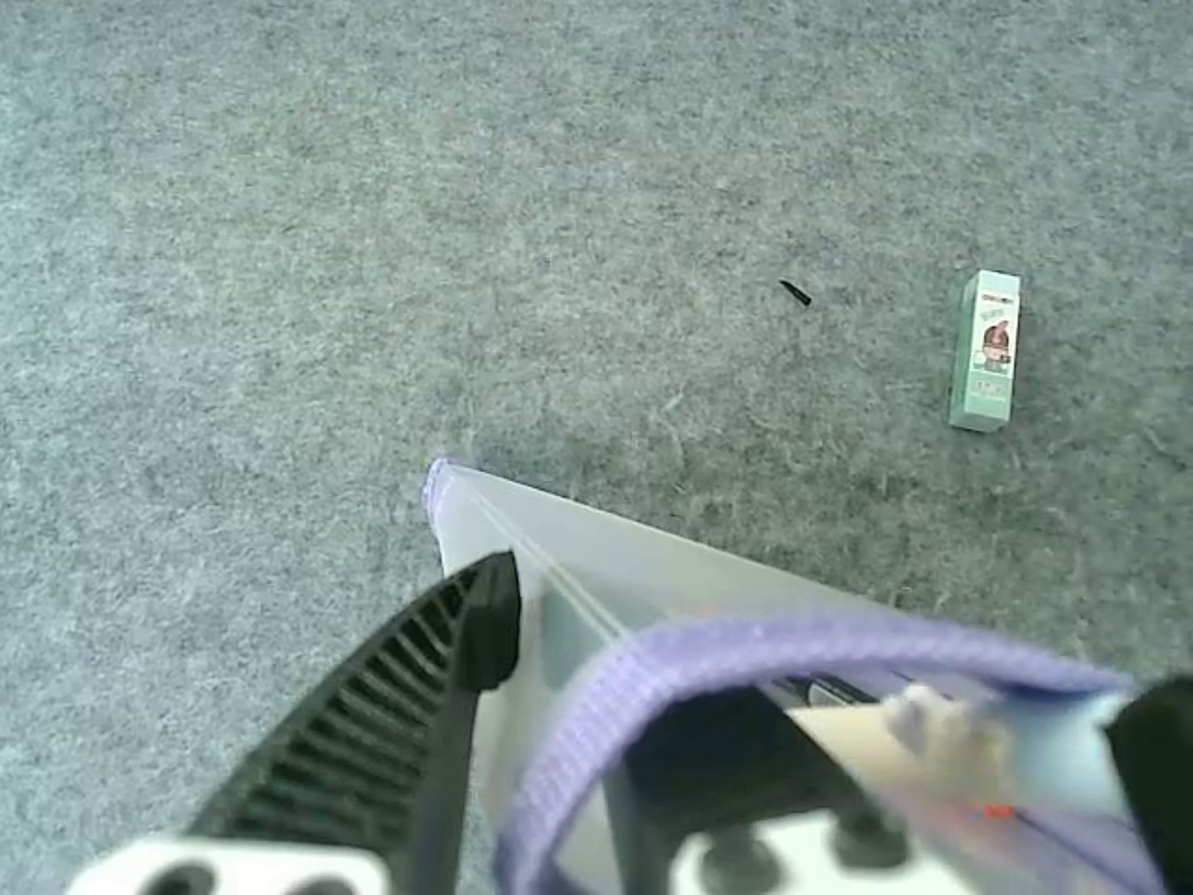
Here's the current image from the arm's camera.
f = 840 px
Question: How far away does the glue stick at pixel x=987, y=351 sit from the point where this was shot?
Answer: 11.0 inches.

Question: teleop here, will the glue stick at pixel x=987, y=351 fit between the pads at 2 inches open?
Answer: Yep.

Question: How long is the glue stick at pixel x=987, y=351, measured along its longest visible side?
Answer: 2.1 inches.

